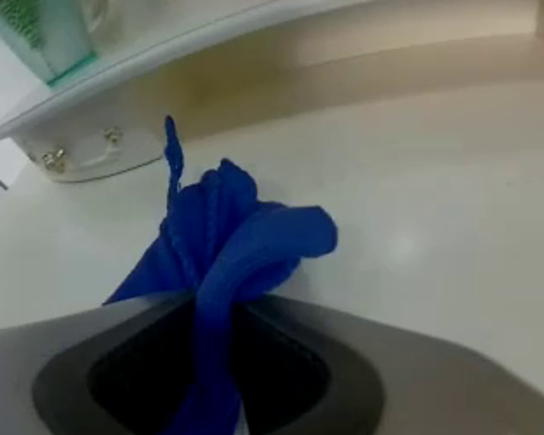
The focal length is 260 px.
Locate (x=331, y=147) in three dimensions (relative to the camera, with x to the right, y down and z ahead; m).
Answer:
(0.040, -0.045, 0.169)

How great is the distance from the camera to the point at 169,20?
0.18 m

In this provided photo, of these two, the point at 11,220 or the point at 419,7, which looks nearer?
the point at 419,7

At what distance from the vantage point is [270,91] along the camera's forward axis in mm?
222

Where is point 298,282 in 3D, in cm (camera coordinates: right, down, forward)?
(1.2, 3.0, 12.6)

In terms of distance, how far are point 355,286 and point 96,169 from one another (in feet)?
0.69

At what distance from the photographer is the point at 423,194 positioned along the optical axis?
0.444 feet

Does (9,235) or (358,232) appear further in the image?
(9,235)

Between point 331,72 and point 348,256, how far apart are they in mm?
171

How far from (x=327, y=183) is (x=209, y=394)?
0.12 metres

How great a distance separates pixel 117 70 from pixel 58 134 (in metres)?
0.09

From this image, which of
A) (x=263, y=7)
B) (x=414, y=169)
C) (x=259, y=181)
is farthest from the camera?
(x=259, y=181)

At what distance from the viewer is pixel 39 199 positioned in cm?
22.2

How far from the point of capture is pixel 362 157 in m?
0.16

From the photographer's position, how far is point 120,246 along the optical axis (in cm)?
16.1

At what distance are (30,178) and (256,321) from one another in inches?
14.46

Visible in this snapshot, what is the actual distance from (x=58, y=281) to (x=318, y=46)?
29.1 cm

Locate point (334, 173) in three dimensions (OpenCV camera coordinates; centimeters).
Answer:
(3.8, -2.5, 15.6)

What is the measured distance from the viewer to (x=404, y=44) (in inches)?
7.74

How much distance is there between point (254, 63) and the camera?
22.2 cm

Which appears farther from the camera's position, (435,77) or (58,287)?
(435,77)

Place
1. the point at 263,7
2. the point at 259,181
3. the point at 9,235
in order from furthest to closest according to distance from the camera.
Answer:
the point at 9,235
the point at 259,181
the point at 263,7

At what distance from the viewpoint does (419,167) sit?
144 millimetres
